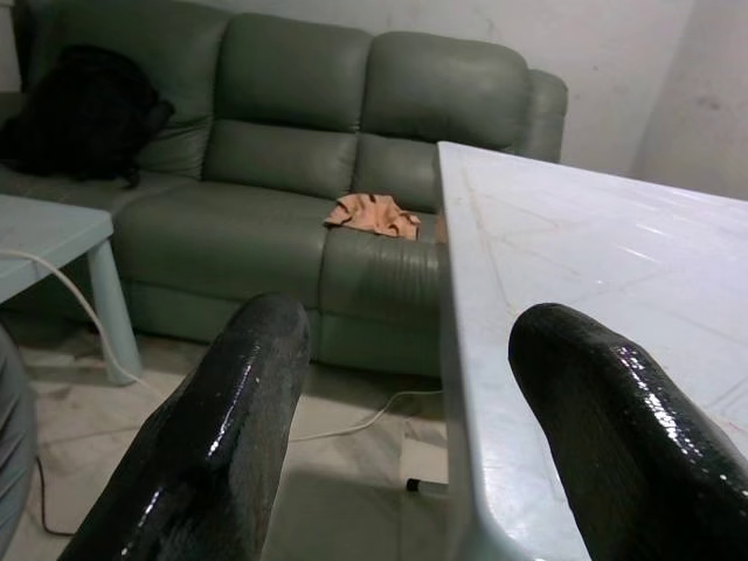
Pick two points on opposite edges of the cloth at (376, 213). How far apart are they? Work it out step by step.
Actual size: about 23.5 cm
Endpoints: (335, 207), (420, 221)
Size in pixels = sqrt((420 - 335)^2 + (221 - 207)^2) = 86 px
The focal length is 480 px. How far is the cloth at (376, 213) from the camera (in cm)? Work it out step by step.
Depth = focal length * actual size / size in pixels = 480 * 23.5 / 86 = 131.2 cm
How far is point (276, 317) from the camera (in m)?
0.09
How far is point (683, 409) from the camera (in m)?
0.06
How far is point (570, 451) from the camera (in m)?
0.08
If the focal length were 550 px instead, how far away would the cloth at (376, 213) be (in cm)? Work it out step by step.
Depth = focal length * actual size / size in pixels = 550 * 23.5 / 86 = 150.3 cm
